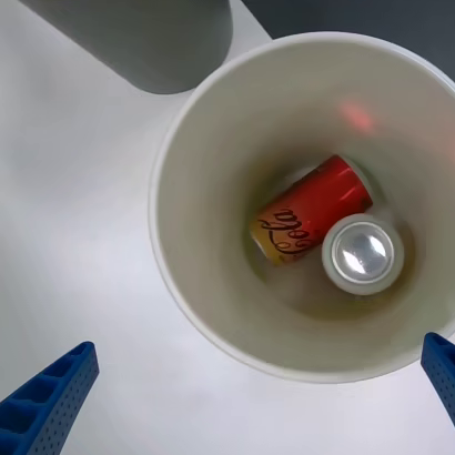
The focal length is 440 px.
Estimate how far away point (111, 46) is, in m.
0.394
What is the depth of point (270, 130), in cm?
36.2
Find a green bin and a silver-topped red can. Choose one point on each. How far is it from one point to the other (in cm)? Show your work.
Green bin: at (279, 105), depth ≈ 32.9 cm
Silver-topped red can: at (360, 250), depth ≈ 35.4 cm
Offset across the image ≈ 12.9 cm
Depth offset = 35.4 - 32.9 = 2.5 cm
Straight-line distance = √(offset across the image² + depth offset²) = √(12.9² + 2.5²) = 13.1 cm
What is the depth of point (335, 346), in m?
0.304
